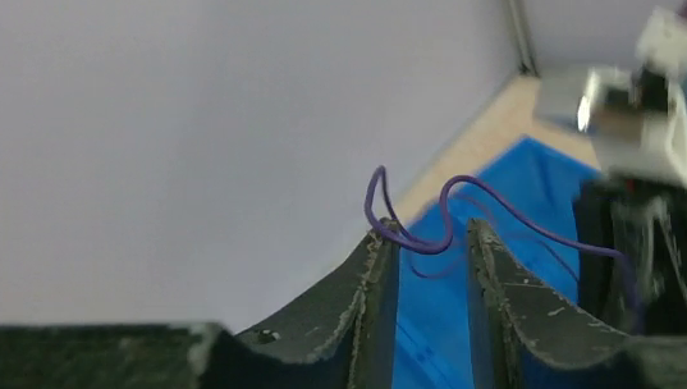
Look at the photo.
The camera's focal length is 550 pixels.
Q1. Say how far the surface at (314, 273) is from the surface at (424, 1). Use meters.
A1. 0.482 m

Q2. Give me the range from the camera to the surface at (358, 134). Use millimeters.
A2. It's about 891 mm away.

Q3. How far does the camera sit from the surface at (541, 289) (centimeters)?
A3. About 9.2 cm.

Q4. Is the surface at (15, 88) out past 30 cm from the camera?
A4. yes

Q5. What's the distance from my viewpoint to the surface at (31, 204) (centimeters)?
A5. It's roughly 64.2 cm from the lens.

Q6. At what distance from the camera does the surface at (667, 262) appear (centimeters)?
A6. About 22.4 cm.

